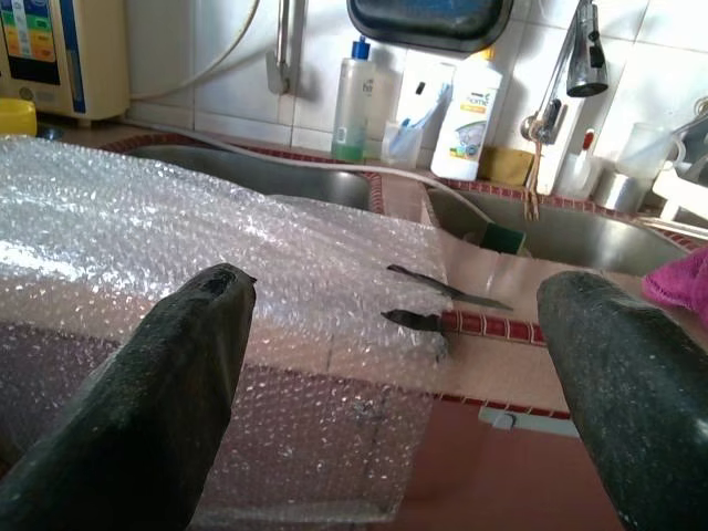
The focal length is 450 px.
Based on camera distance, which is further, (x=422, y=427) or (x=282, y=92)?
(x=282, y=92)

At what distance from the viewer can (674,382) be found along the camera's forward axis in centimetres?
6.1

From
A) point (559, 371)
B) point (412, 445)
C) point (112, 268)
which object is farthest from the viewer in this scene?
point (412, 445)

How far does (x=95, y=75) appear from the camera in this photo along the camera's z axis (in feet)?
2.284

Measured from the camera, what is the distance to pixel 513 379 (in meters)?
0.372

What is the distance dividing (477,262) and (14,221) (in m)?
0.424

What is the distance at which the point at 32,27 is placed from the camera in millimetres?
650

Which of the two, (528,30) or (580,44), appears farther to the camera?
(528,30)

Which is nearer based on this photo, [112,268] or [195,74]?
[112,268]

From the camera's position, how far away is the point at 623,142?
2.640 ft

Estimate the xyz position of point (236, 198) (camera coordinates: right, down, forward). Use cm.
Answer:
(-11.5, -5.8, 42.8)

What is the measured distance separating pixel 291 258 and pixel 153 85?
660mm

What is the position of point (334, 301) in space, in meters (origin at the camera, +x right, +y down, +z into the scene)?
(-0.015, 0.033, 0.340)

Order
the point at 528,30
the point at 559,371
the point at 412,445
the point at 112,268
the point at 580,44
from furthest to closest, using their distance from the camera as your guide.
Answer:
the point at 528,30 > the point at 580,44 > the point at 412,445 > the point at 112,268 > the point at 559,371

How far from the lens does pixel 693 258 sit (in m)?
0.448

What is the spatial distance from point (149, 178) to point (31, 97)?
42.1 cm

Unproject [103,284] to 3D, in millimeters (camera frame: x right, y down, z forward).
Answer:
(-190, 20, 333)

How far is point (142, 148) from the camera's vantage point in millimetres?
743

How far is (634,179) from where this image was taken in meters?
0.781

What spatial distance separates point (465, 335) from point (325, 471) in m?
0.195

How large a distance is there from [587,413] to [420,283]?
0.964 ft

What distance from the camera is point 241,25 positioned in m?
0.791

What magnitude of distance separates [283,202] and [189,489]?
15.08 inches
